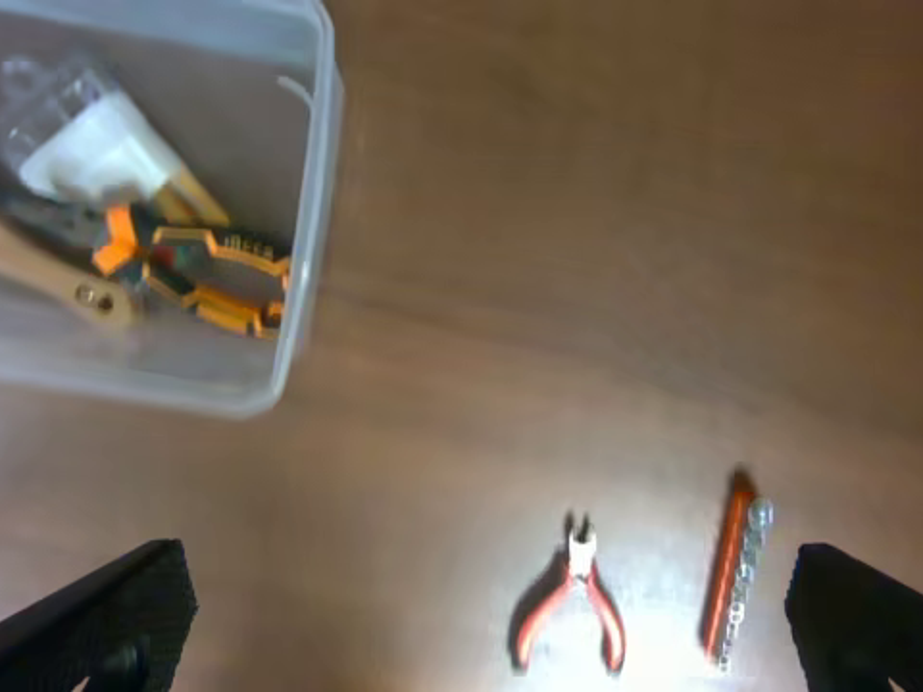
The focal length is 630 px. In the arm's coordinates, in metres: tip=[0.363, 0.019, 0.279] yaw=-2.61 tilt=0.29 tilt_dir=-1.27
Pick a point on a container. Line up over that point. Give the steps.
Container: at (222, 64)
Where the gripper would land: (452, 331)
Offset right in the image ~ -0.130 m
Offset up in the image ~ 0.153 m
Image right, in the arm's axes = (cos(yaw), sin(yaw)) = (cos(-2.61), sin(-2.61)) = (-0.862, -0.507)
Image up, in the arm's axes = (-sin(yaw), cos(yaw)) = (0.507, -0.862)
Move = offset right * image right + offset up * image up = -0.130 * (-0.862, -0.507) + 0.153 * (0.507, -0.862) = (0.190, -0.066) m
New position = tip + move = (0.363, 0.019) + (0.190, -0.066) = (0.553, -0.047) m
Distance to move = sqrt(0.190**2 + (-0.066)**2) = 0.201 m
Lined up already (within 0.02 m)? 0.201 >= 0.02, so no
